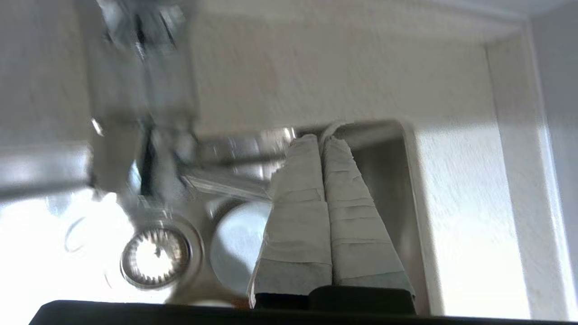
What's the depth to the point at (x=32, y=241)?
about 13.5 inches
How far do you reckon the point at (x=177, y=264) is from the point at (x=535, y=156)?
about 21.6 inches
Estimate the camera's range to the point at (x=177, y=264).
about 16.5 inches
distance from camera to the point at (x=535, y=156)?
about 16.6 inches
